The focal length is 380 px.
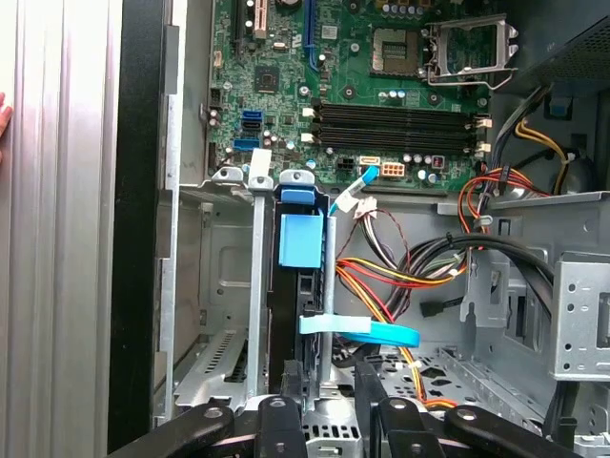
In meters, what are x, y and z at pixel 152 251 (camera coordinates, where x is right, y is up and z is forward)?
(-0.069, -0.008, 0.169)

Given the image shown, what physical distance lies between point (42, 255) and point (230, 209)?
17.6cm

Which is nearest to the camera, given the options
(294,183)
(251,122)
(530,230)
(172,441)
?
(172,441)

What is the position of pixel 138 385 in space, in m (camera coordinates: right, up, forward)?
(-0.076, -0.069, 0.170)

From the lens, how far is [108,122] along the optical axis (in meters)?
0.34

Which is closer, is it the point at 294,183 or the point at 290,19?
the point at 294,183

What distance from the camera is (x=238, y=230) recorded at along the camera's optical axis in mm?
338

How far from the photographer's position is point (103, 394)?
344mm

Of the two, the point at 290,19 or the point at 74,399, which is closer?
the point at 290,19

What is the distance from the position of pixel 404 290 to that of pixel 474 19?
233 mm

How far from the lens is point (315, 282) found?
0.639 feet

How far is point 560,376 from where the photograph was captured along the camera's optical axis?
0.619 feet

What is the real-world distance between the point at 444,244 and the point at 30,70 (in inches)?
15.19

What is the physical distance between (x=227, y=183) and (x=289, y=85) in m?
0.16

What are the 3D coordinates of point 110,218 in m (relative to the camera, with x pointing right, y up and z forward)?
(-0.177, 0.015, 0.340)

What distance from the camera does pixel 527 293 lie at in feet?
1.11

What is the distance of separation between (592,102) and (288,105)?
278mm

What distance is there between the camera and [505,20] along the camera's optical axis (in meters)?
0.31

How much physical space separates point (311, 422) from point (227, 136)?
230 mm

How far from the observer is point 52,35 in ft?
1.08

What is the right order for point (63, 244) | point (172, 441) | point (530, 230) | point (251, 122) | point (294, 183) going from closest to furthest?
point (172, 441) → point (294, 183) → point (530, 230) → point (251, 122) → point (63, 244)

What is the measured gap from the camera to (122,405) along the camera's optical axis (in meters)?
0.17

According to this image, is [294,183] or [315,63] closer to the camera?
[294,183]
